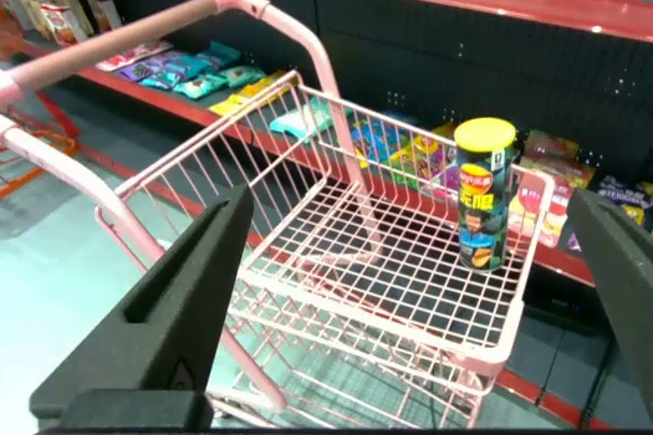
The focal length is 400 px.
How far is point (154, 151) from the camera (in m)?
1.76
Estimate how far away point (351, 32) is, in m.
1.02
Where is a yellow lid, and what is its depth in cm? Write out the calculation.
Position in the image: (484, 134)
Opposite edges: (456, 138), (515, 131)
Size in the image = sqrt((515 - 456)^2 + (138 - 131)^2) = 59 px
Actual size: about 6.8 cm
Distance from the camera = focal length * actual size / size in the image = 400 * 6.8 / 59 = 46.1 cm
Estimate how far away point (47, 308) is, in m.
1.38
